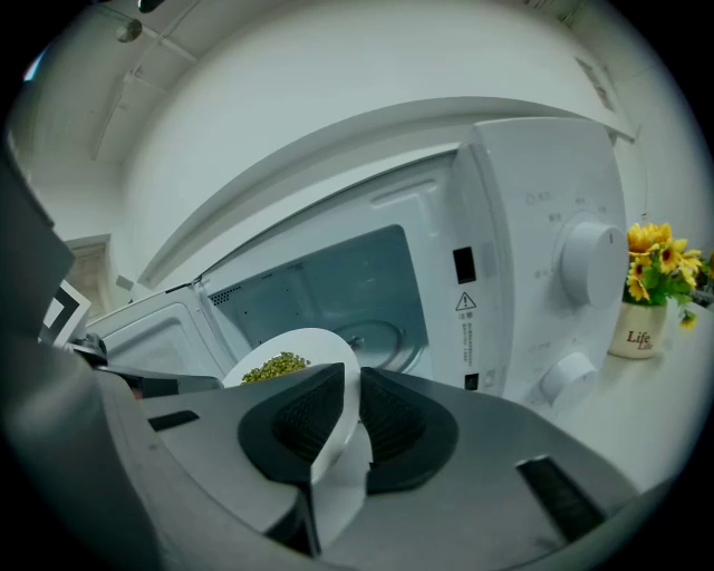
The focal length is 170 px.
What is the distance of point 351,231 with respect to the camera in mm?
112

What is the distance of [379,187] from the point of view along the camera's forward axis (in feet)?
0.319

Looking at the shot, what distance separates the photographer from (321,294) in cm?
45.4

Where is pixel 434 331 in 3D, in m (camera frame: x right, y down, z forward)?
(0.059, 0.036, 0.116)

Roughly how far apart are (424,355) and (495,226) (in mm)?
200

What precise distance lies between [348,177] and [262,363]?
18.3 cm

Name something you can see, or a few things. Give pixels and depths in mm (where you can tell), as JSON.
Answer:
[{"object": "food", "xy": [275, 366], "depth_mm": 145}, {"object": "plate", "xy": [351, 394]}, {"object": "turntable", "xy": [373, 334], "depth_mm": 320}]

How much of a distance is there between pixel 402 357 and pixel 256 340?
10.49 inches

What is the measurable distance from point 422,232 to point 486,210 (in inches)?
1.56

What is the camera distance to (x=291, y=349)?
6.02 inches

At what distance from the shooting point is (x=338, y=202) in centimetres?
10.8

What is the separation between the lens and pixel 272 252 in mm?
139

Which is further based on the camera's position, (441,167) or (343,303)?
(343,303)

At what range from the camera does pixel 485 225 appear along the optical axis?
0.072m

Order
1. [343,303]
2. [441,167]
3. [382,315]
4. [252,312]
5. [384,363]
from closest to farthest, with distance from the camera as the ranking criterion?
1. [441,167]
2. [384,363]
3. [252,312]
4. [382,315]
5. [343,303]

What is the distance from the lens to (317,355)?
14.4 centimetres

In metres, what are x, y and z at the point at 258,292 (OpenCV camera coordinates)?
(-0.198, 0.018, 0.316)

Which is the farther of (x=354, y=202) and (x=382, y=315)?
(x=382, y=315)
